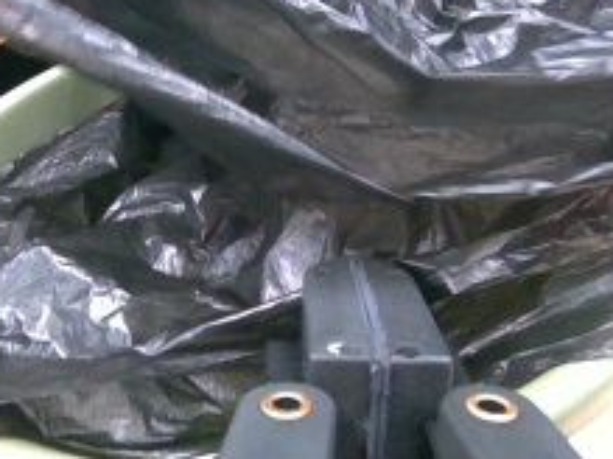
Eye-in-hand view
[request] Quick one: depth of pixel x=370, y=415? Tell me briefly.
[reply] Pixel x=370, y=415 sits 81 millimetres from the camera.
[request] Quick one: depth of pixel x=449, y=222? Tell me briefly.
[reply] Pixel x=449, y=222 sits 122 millimetres from the camera.
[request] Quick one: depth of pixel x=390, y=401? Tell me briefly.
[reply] Pixel x=390, y=401 sits 80 millimetres from the camera.
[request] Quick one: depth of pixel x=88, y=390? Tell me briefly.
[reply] Pixel x=88, y=390 sits 125 millimetres from the camera.
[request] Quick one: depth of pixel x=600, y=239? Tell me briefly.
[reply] Pixel x=600, y=239 sits 121 millimetres from the camera.
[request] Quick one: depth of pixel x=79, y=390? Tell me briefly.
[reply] Pixel x=79, y=390 sits 125 millimetres from the camera.
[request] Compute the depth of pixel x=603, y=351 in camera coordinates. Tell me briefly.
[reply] The depth of pixel x=603, y=351 is 122 millimetres.
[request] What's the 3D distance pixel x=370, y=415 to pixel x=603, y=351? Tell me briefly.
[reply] A straight line from pixel x=370, y=415 to pixel x=603, y=351 would be 66 millimetres long.
